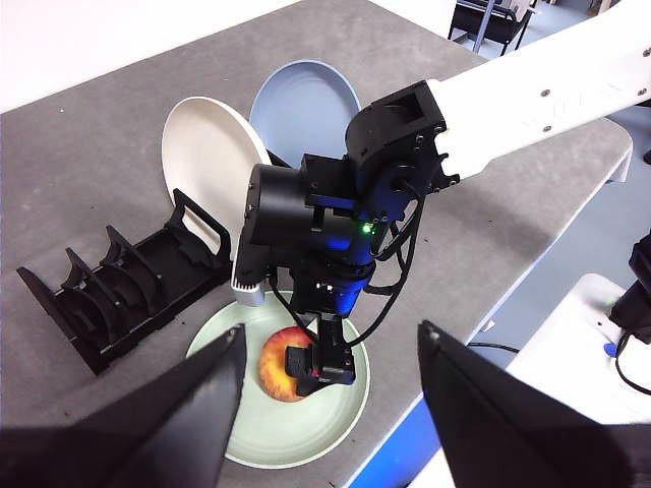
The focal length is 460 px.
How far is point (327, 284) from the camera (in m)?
0.39
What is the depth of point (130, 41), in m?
0.86
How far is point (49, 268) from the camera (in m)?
0.59
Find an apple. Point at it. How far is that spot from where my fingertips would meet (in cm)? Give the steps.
Where the fingertips would meet: at (332, 338), depth ≈ 13.3 cm
Apple: at (277, 367), depth ≈ 46.5 cm
Forward = object depth - fingertip depth = 46.5 - 13.3 = 33.2 cm
Right of the fingertips ≈ -5.6 cm
Down from the fingertips ≈ 9.7 cm
Straight-line distance = sqrt(forward^2 + right^2 + down^2) = sqrt(33.2^2 + (-5.6)^2 + 9.7^2) = 35.0 cm
